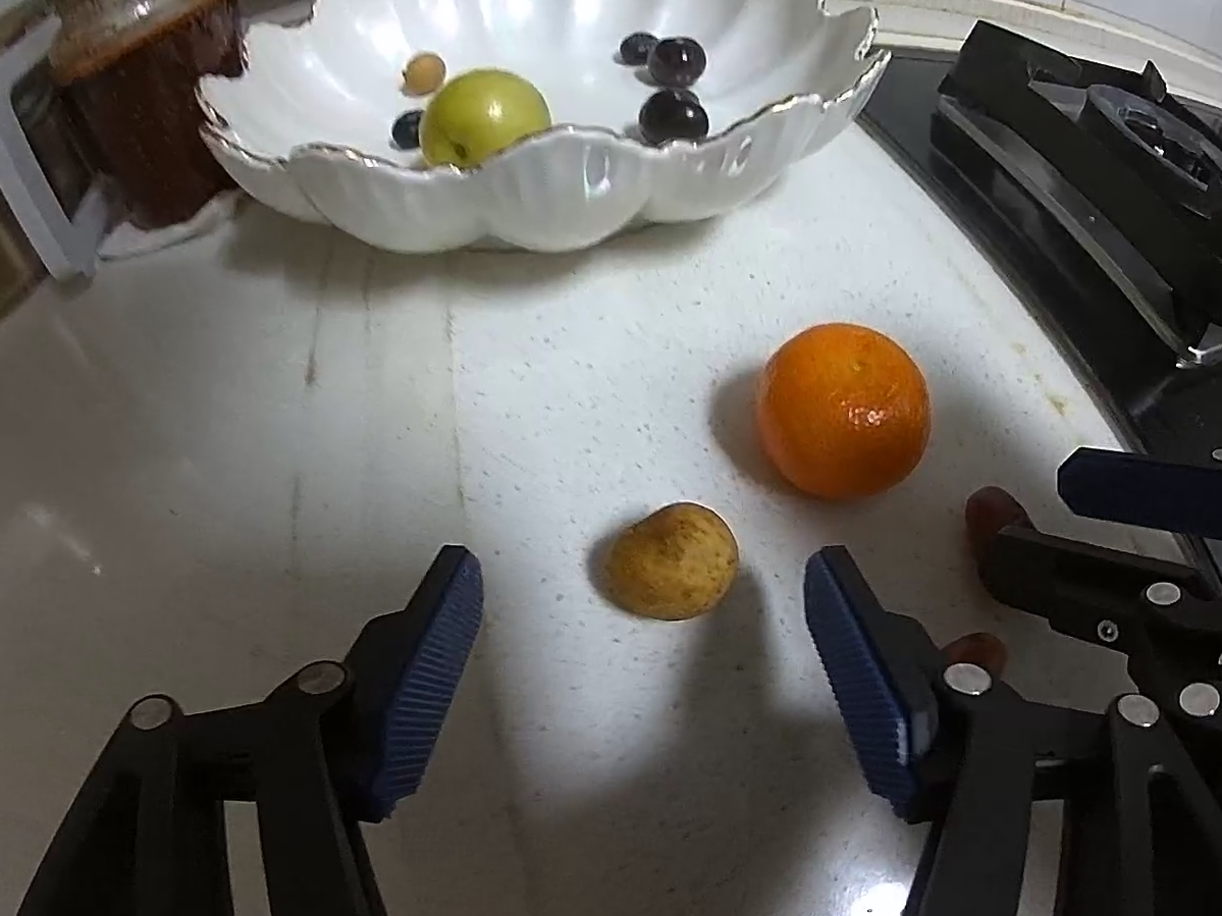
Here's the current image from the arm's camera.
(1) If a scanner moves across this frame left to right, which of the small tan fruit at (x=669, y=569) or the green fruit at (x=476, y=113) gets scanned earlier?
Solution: the green fruit
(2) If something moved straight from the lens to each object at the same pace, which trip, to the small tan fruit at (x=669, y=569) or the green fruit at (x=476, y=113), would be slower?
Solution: the green fruit
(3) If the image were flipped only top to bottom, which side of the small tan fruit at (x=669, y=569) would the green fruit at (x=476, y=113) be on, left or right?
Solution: left
